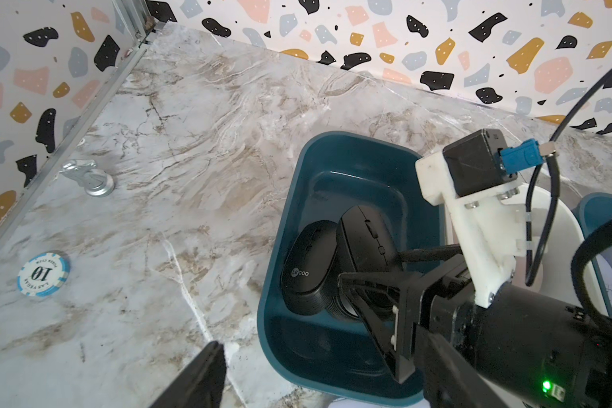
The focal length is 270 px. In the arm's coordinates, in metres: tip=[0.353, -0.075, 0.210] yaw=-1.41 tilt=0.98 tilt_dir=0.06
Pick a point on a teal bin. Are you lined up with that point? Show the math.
Teal bin: at (320, 351)
Going straight down, the gripper lands at: (291, 356)
Gap right in the image ~ 0.030 m
Gap up in the image ~ 0.004 m
Image right, in the arm's axes = (cos(yaw), sin(yaw)) = (cos(-1.41), sin(-1.41)) = (0.160, -0.987)
Image up, in the arm's axes = (-sin(yaw), cos(yaw)) = (0.987, 0.160)
Move = gap right * image right + gap up * image up = 0.030 * (0.160, -0.987) + 0.004 * (0.987, 0.160) = (0.009, -0.029) m
Target = tip + move = (0.353, -0.075) + (0.009, -0.029) = (0.362, -0.104) m
Distance to move = sqrt(0.009**2 + (-0.029)**2) = 0.030 m
Lined up (within 0.02 m)? 0.030 >= 0.02, so no
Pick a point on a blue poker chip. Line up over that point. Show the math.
Blue poker chip: at (42, 276)
Going straight down, the gripper lands at: (291, 356)
Gap right in the image ~ -0.249 m
Gap up in the image ~ 0.066 m
Image right, in the arm's axes = (cos(yaw), sin(yaw)) = (cos(-1.41), sin(-1.41)) = (0.160, -0.987)
Image up, in the arm's axes = (-sin(yaw), cos(yaw)) = (0.987, 0.160)
Move = gap right * image right + gap up * image up = -0.249 * (0.160, -0.987) + 0.066 * (0.987, 0.160) = (0.025, 0.256) m
Target = tip + move = (0.353, -0.075) + (0.025, 0.256) = (0.378, 0.181) m
Distance to move = sqrt(0.025**2 + 0.256**2) = 0.257 m
Already lined up (within 0.02 m)? 0.257 >= 0.02, so no
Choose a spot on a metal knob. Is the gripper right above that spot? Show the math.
Metal knob: at (82, 170)
Going straight down, the gripper lands at: (291, 356)
Gap right in the image ~ -0.227 m
Gap up in the image ~ 0.160 m
Image right, in the arm's axes = (cos(yaw), sin(yaw)) = (cos(-1.41), sin(-1.41)) = (0.160, -0.987)
Image up, in the arm's axes = (-sin(yaw), cos(yaw)) = (0.987, 0.160)
Move = gap right * image right + gap up * image up = -0.227 * (0.160, -0.987) + 0.160 * (0.987, 0.160) = (0.122, 0.250) m
Target = tip + move = (0.353, -0.075) + (0.122, 0.250) = (0.475, 0.175) m
Distance to move = sqrt(0.122**2 + 0.250**2) = 0.278 m
Lined up (within 0.02 m)? 0.278 >= 0.02, so no
